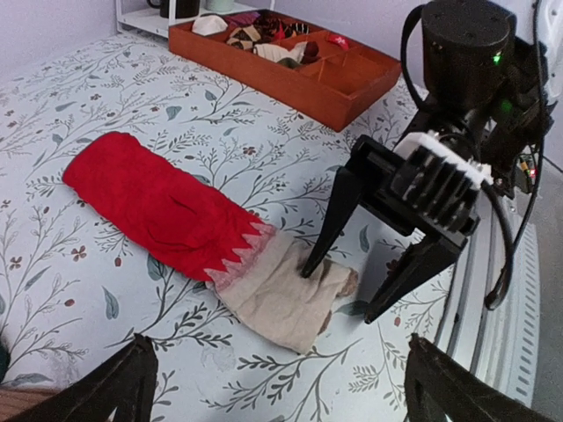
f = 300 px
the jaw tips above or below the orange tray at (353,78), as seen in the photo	below
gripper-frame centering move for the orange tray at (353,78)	11 centimeters to the right, 8 centimeters up
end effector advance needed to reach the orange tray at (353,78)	39 centimeters
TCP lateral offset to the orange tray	11 centimeters to the right
